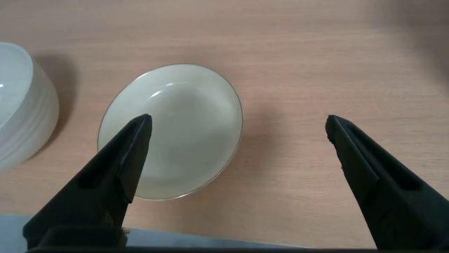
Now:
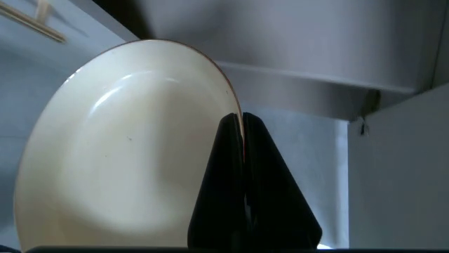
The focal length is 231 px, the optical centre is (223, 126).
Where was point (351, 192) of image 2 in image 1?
out of view
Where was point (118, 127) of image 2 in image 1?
out of view
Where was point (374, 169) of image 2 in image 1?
out of view
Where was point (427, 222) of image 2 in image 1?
out of view
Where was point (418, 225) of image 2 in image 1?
out of view
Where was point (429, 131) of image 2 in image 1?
out of view
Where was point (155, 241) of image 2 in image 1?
out of view
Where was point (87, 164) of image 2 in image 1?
out of view
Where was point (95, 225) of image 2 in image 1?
out of view
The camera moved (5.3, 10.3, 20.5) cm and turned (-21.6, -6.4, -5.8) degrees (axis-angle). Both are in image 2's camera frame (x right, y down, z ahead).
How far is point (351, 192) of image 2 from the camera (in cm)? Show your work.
Match in image 1: out of view, so can't triangulate
Estimated depth ≈ 49.8 cm
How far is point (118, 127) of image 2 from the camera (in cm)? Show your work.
Match in image 1: out of view, so can't triangulate
Estimated depth ≈ 17.1 cm
